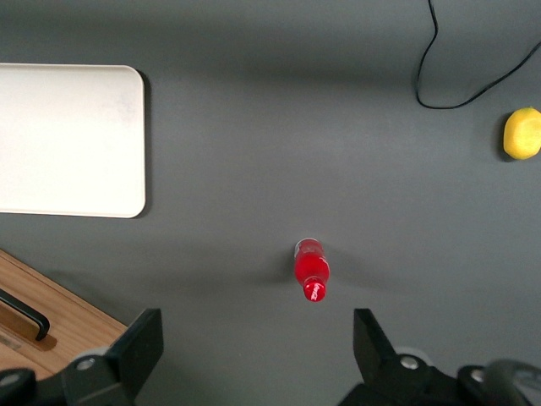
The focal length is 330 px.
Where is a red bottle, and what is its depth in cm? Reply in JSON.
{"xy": [312, 271], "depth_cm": 44.4}
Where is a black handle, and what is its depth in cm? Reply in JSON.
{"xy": [42, 320], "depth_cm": 49.2}
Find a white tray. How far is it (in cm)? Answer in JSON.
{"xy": [68, 139], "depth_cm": 59.0}
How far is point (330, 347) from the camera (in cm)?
61.6
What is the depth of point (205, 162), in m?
0.582
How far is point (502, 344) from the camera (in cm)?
59.8
